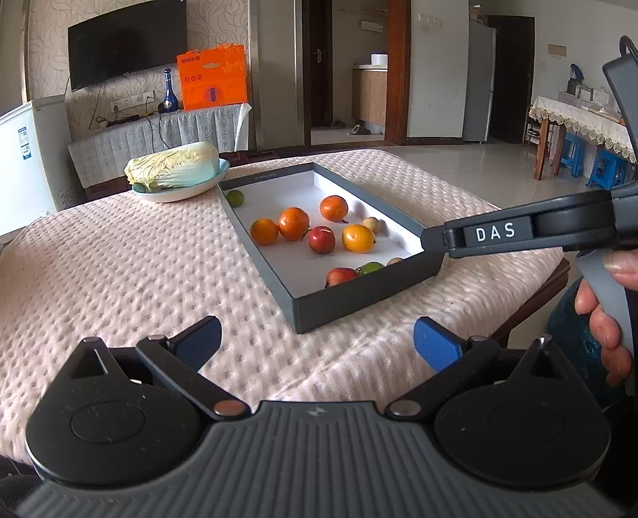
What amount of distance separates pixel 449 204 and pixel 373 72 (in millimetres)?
3108

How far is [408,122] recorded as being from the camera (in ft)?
8.517

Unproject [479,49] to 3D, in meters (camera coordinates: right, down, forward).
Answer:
(1.796, -2.232, 2.375)

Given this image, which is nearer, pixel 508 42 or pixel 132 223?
pixel 132 223

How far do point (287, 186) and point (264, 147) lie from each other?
189.3 centimetres

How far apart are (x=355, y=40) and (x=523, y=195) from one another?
107.50 inches

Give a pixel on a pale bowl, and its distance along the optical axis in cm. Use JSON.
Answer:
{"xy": [179, 193], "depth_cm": 46.8}

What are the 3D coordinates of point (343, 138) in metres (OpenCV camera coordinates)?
(0.265, -1.145, 2.902)

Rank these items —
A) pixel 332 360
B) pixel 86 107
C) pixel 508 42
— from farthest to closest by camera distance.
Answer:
1. pixel 508 42
2. pixel 86 107
3. pixel 332 360

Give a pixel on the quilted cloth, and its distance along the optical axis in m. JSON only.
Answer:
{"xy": [119, 259], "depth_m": 0.347}

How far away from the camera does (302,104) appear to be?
2.153 meters

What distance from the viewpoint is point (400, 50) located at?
2.185 m

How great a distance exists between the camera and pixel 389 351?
0.665 ft

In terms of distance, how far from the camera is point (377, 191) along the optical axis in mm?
508

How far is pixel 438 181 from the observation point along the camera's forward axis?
55.0 centimetres

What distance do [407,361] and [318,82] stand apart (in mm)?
3672

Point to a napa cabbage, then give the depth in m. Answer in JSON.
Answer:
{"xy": [173, 165], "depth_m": 0.495}

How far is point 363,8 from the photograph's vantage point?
2.792 m

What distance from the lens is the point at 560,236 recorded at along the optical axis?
89mm

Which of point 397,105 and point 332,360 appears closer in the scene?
point 332,360
